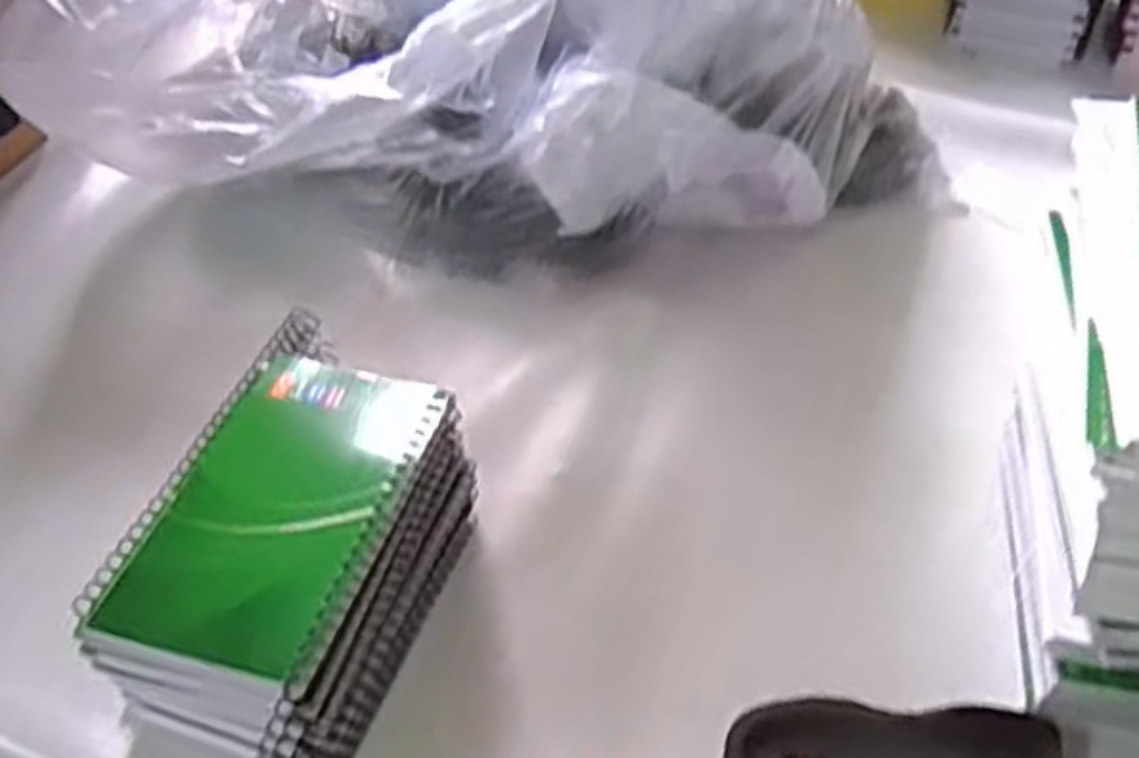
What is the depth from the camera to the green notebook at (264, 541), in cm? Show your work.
Edge pixels: (353, 368), (194, 664)
Actual size parallel to the image plane ~ 12.6 cm
Size in the image = sqrt((353 - 194)**2 + (664 - 368)**2) = 336 px
Focal length ~ 1110 px
Depth = focal length * actual size / size in the image = 1110 * 12.6 / 336 = 41.6 cm
